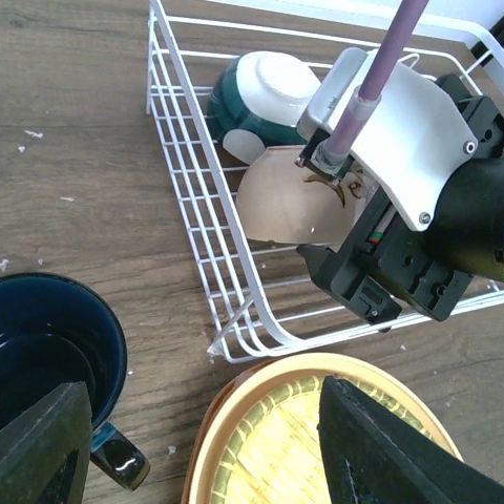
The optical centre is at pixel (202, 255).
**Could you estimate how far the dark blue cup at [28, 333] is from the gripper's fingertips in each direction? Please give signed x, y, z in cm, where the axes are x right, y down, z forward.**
[-11.1, 1.5, 16.6]

